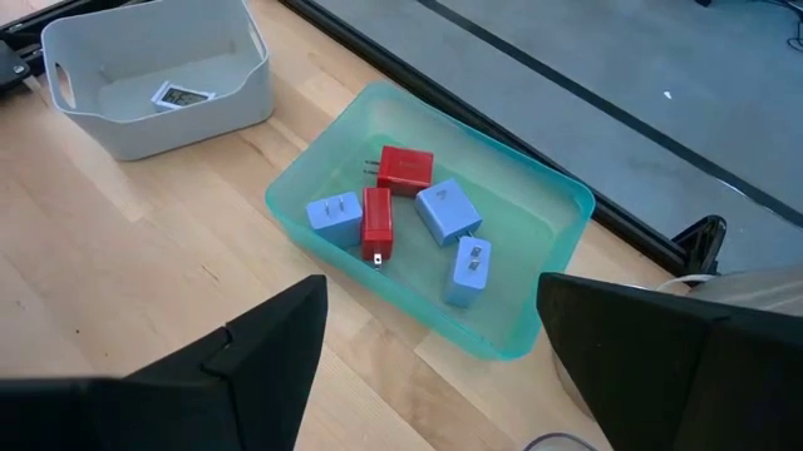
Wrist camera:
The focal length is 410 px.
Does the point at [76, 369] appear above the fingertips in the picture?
No.

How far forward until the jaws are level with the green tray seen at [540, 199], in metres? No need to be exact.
Something like 0.31 metres.

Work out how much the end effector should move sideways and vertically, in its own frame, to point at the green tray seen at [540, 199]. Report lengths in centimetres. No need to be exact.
Shift 14 centimetres to the right and 7 centimetres down.

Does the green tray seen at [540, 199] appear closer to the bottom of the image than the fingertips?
No.

